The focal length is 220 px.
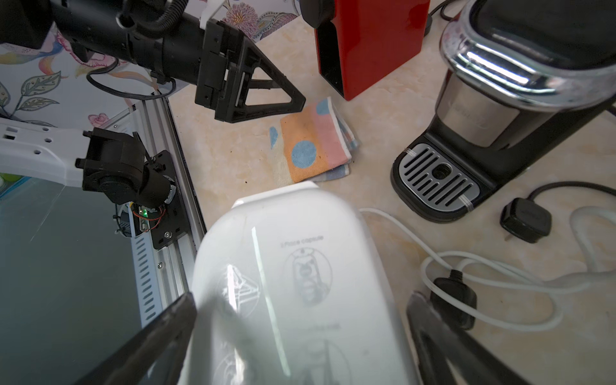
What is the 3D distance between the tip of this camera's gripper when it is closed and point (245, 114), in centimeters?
16.9

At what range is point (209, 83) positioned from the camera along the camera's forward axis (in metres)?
0.20

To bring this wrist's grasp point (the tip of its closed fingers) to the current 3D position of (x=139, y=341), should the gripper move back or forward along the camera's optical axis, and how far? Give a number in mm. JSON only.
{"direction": "back", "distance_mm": 29}

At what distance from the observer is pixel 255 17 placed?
1.922 feet

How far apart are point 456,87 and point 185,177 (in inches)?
18.06

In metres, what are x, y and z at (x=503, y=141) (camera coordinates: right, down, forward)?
(0.161, -0.032, 0.170)

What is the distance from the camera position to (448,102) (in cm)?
18.2

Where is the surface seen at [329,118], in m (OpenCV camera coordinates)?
(0.050, -0.106, 0.369)

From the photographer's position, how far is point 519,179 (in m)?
0.31

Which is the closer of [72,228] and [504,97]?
[504,97]

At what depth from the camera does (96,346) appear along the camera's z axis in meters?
0.35

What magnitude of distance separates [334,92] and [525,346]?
442 millimetres

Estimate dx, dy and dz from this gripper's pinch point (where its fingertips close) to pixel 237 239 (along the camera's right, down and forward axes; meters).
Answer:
(-0.031, -0.026, 0.009)

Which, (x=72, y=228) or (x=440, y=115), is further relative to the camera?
(x=72, y=228)

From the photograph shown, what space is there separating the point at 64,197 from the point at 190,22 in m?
0.58

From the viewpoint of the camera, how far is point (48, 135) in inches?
10.82

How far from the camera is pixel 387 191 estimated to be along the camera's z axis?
0.34 m

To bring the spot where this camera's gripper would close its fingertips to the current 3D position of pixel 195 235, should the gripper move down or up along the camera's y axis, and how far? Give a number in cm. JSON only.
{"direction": "down", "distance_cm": 3.5}

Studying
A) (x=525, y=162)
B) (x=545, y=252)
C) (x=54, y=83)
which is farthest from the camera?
(x=54, y=83)

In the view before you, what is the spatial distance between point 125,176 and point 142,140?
0.833ft

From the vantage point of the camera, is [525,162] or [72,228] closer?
[525,162]

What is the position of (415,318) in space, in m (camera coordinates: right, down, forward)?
(0.049, 0.053, 0.091)

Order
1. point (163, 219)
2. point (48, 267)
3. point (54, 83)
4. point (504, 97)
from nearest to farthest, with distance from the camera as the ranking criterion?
point (504, 97)
point (163, 219)
point (48, 267)
point (54, 83)

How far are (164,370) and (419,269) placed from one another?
0.30m

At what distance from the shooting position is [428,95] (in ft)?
1.29

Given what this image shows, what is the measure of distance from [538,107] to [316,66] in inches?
17.00

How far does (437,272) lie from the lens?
0.29m
